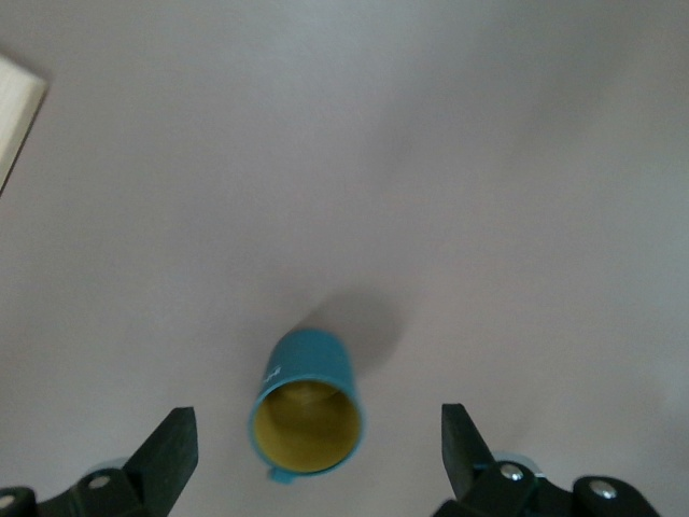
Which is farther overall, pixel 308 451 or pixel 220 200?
pixel 220 200

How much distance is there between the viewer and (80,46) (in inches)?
12.57

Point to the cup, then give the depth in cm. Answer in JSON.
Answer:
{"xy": [307, 405], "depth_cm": 37.6}

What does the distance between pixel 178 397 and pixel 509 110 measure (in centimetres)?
38.8

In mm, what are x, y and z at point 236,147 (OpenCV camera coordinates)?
(-91, -93, 343)

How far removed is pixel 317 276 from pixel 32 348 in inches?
10.05

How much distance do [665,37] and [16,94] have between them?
527 mm

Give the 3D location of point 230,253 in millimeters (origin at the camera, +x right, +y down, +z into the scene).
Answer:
(-100, -6, 360)

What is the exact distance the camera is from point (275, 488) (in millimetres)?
404

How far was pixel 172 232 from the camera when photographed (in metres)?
0.35

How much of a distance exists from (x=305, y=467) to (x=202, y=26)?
340 mm

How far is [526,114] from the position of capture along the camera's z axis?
0.35 meters

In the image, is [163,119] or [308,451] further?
[163,119]

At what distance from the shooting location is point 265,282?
0.37m

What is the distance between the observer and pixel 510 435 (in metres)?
0.42

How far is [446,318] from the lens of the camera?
0.39 metres

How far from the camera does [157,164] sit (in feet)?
1.12

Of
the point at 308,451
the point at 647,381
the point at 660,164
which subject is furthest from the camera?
the point at 647,381
